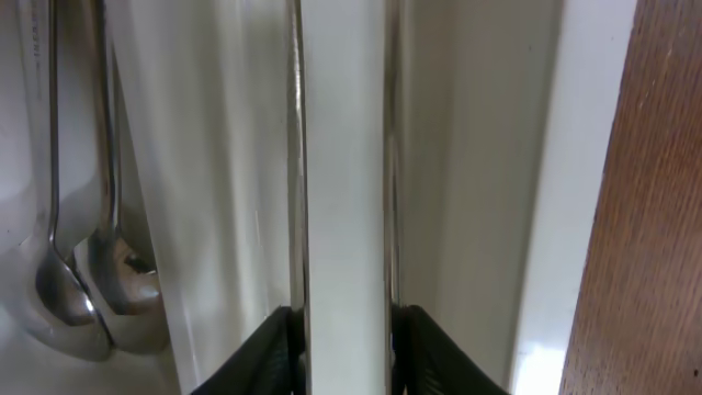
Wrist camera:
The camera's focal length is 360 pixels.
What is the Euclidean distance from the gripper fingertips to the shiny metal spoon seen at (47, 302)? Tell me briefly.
The gap is 128 mm.
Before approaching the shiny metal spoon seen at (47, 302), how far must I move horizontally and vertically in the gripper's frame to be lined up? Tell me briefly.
You'd move 120 mm left and 26 mm down.
